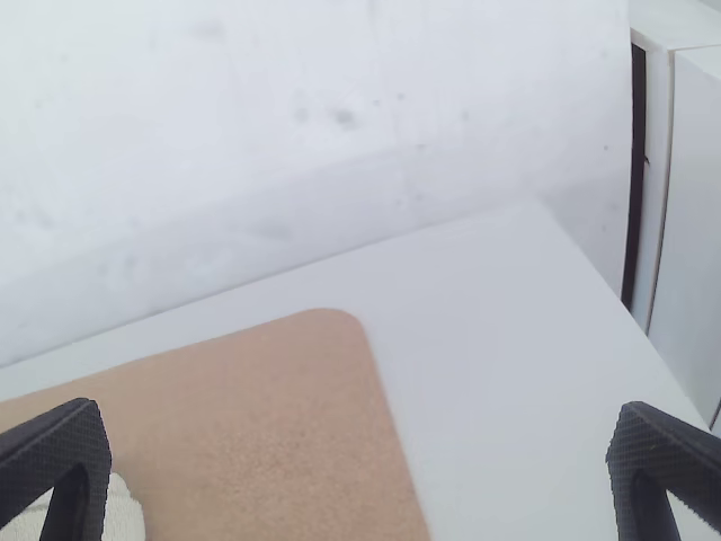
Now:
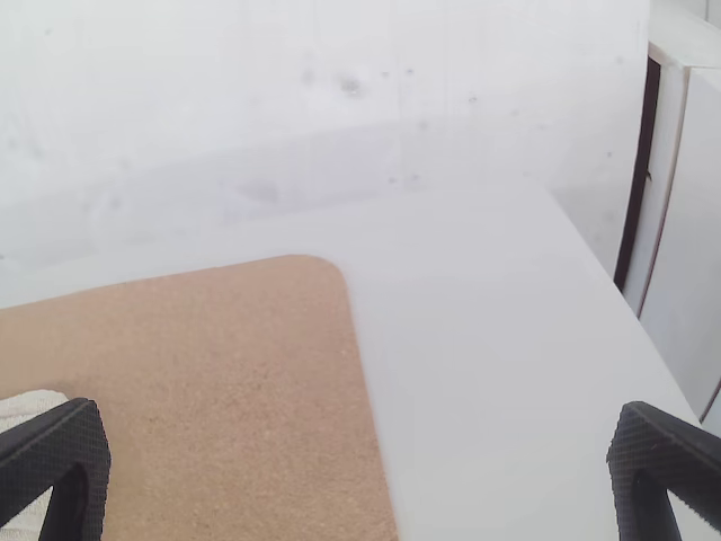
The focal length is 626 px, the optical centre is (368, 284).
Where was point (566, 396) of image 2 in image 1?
[581, 419]
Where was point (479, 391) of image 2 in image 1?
[501, 425]
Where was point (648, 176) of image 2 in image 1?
[646, 161]
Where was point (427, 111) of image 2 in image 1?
[422, 131]
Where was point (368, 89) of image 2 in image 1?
[362, 119]
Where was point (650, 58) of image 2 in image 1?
[635, 45]
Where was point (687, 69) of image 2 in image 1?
[671, 52]
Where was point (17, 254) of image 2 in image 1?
[40, 319]
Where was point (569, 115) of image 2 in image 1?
[561, 115]
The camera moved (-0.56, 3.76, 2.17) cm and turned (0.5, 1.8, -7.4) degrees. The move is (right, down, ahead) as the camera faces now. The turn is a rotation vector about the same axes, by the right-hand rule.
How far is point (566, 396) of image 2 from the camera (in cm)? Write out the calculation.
Match in image 1: (581, 419)
Lens distortion: too large to triangulate
Depth by eye ≈ 33.9 cm
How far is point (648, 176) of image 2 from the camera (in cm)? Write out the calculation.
Match in image 1: (646, 161)
Lens distortion: too large to triangulate
Depth by eye ≈ 86.7 cm
